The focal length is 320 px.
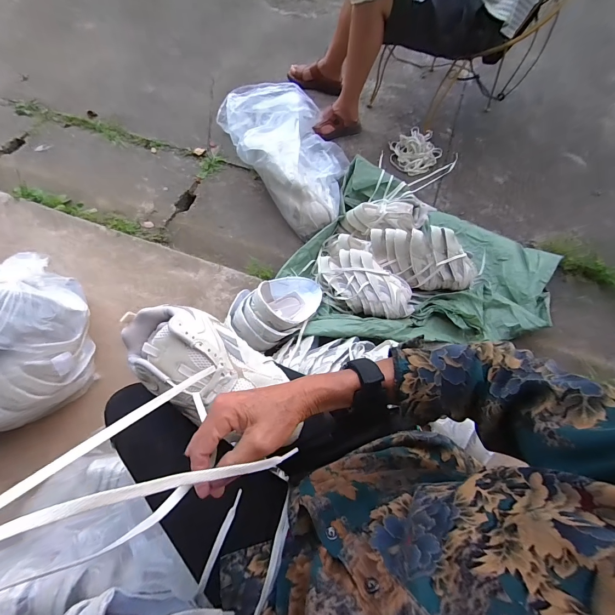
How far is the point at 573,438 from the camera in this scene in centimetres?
21.6

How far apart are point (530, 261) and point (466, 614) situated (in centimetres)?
78.8

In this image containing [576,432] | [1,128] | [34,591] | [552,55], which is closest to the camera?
[576,432]

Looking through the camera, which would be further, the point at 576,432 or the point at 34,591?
the point at 34,591

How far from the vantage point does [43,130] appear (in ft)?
4.150

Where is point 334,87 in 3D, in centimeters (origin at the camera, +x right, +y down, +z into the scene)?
(10.3, -85.4, 124.9)

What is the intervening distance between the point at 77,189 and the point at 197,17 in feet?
3.287

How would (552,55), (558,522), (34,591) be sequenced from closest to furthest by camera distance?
(558,522)
(34,591)
(552,55)

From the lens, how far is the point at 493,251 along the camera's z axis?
0.839 meters

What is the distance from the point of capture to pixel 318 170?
1023 millimetres

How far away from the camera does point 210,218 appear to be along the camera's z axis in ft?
3.578

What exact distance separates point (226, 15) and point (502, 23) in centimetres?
122.4

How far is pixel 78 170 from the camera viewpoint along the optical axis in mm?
1166

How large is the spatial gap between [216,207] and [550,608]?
1159 mm

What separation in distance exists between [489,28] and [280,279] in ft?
2.884

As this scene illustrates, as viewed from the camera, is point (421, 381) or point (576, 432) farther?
point (421, 381)

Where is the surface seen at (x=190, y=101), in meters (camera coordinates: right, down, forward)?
(-0.479, -0.844, 1.314)

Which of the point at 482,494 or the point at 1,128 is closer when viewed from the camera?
the point at 482,494

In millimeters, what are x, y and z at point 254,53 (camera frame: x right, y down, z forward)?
(-231, -1108, 1404)

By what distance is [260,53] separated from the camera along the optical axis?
1398 mm

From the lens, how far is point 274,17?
146.0 cm

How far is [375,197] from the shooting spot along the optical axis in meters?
1.016

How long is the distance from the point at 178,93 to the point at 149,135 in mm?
245
